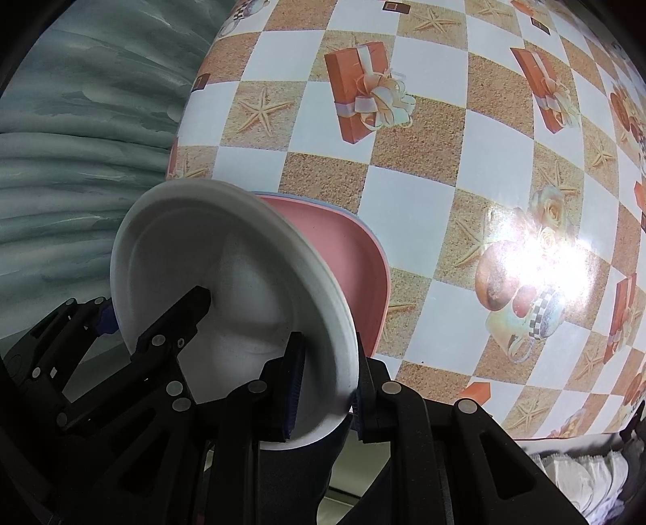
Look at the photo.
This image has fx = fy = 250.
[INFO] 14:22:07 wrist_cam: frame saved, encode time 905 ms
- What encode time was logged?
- 905 ms
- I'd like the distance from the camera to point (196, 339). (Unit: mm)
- 139 mm
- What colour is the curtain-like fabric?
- The fabric is a muted blue-green.
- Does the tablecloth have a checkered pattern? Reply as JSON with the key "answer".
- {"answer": "yes"}
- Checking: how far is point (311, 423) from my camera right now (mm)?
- 95 mm
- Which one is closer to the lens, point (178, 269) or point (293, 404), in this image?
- Point (293, 404)
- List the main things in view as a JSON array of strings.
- ["white bowl", "pink dish", "patterned tablecloth", "blue-green fabric", "black gripper"]
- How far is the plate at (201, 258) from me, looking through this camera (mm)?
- 129 mm
